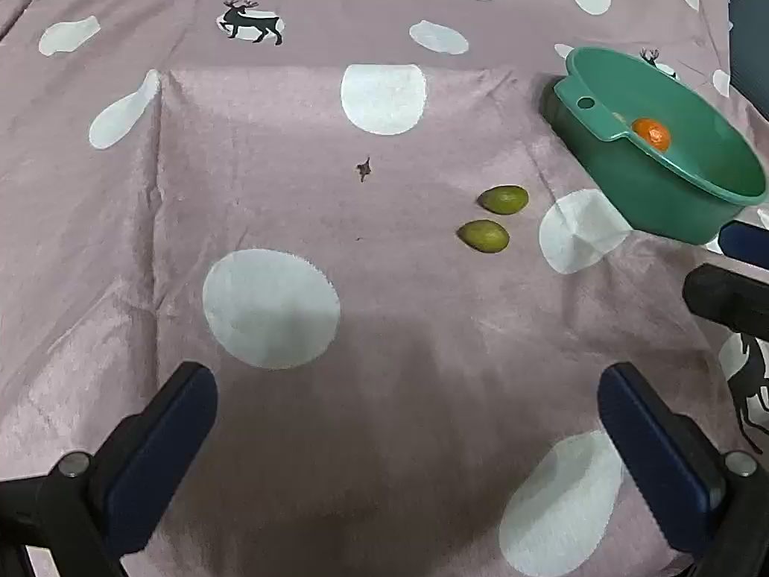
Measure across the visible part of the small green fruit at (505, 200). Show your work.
Real size ≈ 3.3 cm
Edge pixels: (478, 200), (527, 200)
Size in the image = 527 − 478 = 49 px
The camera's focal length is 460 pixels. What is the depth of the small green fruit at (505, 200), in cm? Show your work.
Depth = focal length × real size ÷ size in the image = 460 × 3.3 ÷ 49 = 31.0 cm
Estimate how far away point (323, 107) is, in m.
0.311
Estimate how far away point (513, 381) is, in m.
0.212
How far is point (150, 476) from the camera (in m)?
0.068
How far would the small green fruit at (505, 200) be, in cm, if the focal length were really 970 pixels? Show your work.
Depth = focal length × real size ÷ size in the image = 970 × 3.3 ÷ 49 = 65.3 cm
